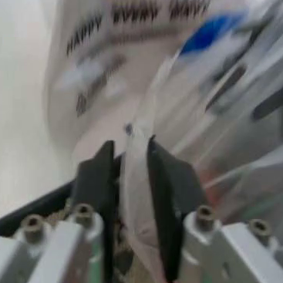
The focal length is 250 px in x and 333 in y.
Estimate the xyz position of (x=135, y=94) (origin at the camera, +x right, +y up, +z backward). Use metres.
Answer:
(-0.011, 0.060, -0.434)

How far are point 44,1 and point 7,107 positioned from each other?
12.5 centimetres

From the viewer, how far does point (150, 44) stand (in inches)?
15.18

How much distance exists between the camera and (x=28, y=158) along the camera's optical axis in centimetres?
41.2

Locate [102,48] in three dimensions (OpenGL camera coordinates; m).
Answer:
(-0.056, 0.101, -0.361)

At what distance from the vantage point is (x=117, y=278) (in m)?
0.467

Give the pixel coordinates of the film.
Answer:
(133,196)

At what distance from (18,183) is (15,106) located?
0.128 m

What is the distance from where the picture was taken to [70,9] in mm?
280

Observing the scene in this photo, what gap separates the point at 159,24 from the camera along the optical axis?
0.370 metres

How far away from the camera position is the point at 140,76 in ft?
1.367

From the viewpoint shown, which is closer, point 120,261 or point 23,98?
point 23,98

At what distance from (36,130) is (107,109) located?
0.119 meters

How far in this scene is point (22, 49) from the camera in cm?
31.7

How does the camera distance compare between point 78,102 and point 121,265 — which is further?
point 121,265

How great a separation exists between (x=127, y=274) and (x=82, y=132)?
0.234m

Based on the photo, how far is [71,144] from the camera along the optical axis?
0.356 meters
